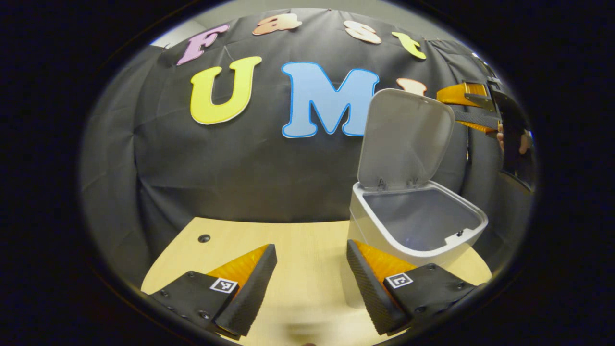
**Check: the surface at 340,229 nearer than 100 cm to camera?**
Yes

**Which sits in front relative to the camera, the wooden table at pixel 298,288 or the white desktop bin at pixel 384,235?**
The white desktop bin

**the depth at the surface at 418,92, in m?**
0.446 m

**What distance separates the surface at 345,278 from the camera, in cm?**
37.0 cm

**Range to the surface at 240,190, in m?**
0.577 m

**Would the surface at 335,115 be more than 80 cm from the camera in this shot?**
No

